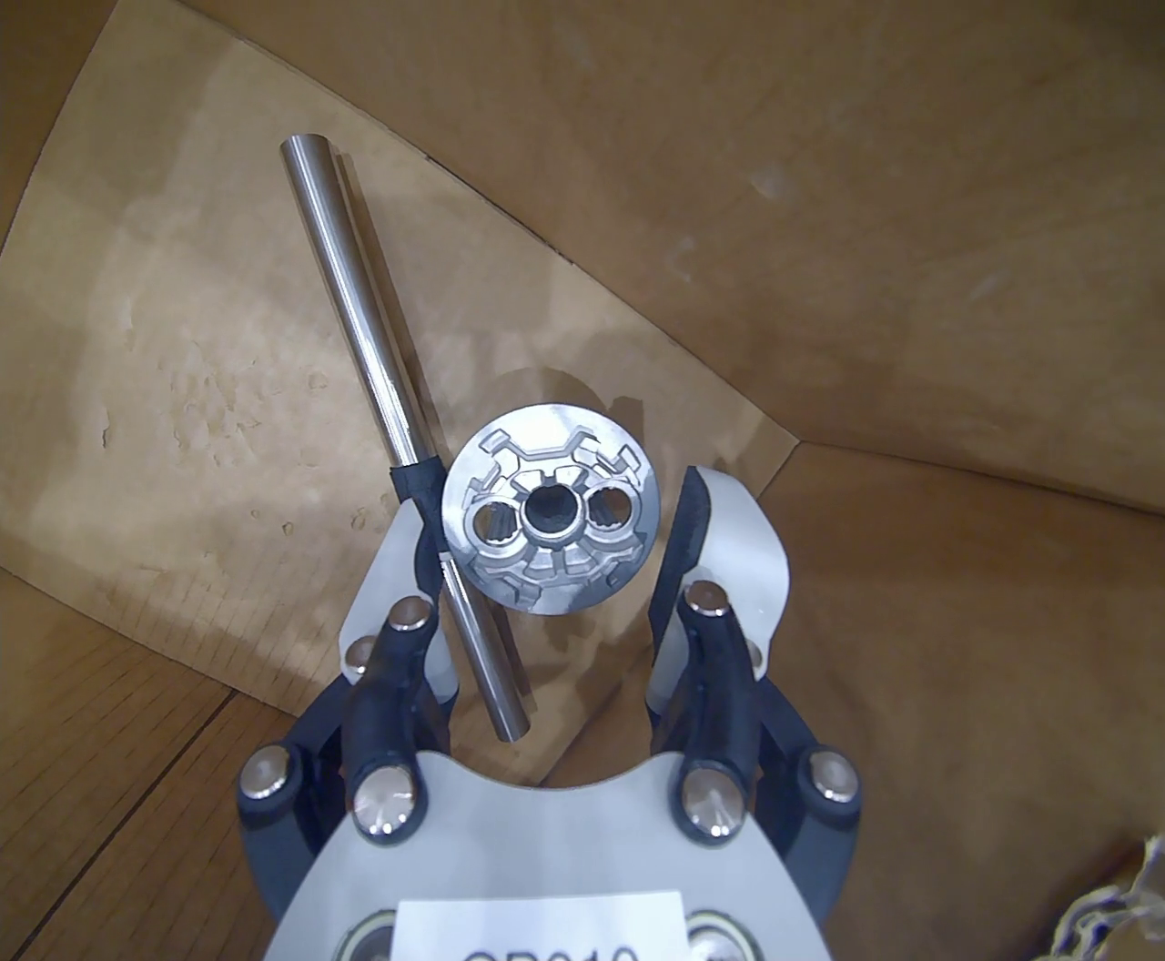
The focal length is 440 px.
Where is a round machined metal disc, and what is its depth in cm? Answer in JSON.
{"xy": [540, 519], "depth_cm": 12.1}
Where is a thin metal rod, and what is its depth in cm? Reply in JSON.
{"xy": [309, 158], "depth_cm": 12.4}
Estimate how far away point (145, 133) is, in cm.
12.9
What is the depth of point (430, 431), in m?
0.156
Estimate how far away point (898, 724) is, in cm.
10.0
